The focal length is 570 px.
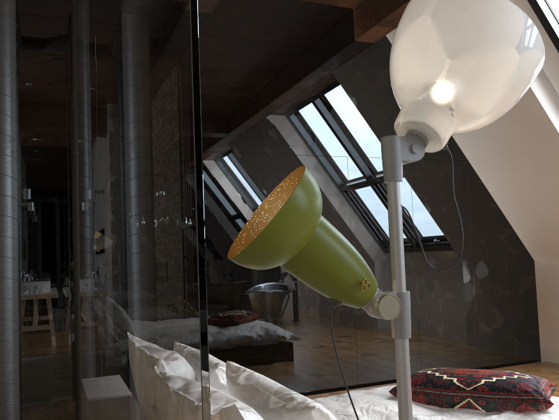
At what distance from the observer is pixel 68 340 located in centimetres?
403

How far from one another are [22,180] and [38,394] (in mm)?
1489

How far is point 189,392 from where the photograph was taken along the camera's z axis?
710 mm

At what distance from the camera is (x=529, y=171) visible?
5.01 m

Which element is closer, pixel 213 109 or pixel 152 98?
pixel 152 98

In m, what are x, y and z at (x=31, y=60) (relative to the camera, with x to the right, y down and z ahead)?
(-1.78, -1.07, 4.12)

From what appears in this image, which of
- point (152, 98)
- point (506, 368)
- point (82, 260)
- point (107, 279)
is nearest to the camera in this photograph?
point (152, 98)

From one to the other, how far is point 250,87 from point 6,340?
2633 millimetres

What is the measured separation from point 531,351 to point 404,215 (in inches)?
77.8

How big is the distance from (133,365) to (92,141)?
1.27 m

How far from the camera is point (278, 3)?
4.91 m

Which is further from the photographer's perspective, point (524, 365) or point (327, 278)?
point (524, 365)

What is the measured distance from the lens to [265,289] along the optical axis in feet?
15.2

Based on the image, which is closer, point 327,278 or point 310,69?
point 327,278

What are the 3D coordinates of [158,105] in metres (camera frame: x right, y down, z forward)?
(-0.19, -0.16, 0.90)

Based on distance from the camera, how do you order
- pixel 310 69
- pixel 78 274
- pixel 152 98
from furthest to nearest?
pixel 310 69
pixel 78 274
pixel 152 98

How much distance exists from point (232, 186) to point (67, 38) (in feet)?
5.39

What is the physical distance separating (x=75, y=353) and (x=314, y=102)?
9.13 ft

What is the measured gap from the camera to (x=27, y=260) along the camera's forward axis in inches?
157

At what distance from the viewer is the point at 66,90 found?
419 centimetres

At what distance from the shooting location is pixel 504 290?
5553 mm

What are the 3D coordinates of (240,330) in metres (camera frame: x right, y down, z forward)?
(-0.31, 0.96, 4.51)

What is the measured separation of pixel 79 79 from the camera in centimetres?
304
